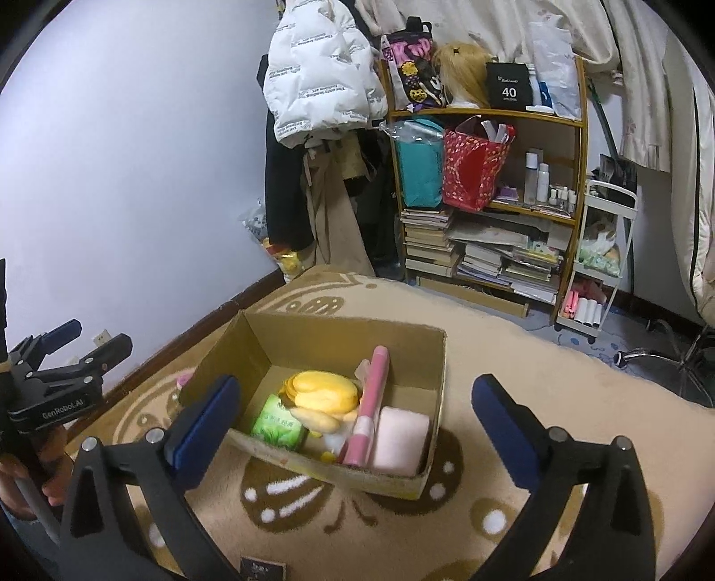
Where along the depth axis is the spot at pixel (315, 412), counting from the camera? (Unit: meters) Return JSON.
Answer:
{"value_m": 0.238}
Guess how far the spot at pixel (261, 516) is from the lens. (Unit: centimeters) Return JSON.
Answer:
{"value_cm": 21.8}
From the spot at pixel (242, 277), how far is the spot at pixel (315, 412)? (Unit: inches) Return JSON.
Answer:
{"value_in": 46.4}
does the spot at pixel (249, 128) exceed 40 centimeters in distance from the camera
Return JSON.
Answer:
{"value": true}
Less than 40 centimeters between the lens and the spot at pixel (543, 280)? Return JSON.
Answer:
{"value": false}
